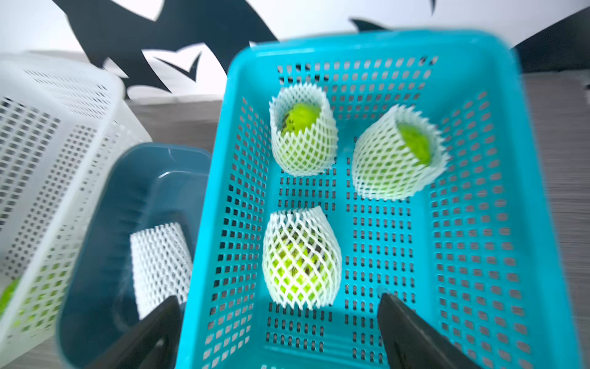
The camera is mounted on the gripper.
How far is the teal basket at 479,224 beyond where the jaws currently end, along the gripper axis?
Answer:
Roughly 8.9 cm ahead of the tips.
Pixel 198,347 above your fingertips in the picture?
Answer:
No.
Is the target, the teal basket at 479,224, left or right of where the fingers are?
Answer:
Pretty sure it's right.
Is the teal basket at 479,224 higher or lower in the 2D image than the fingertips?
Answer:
In the 2D image, the teal basket at 479,224 appears higher than the fingertips.
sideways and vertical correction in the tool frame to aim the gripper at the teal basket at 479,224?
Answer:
You'd move 17.3 cm to the right and 2.3 cm down.
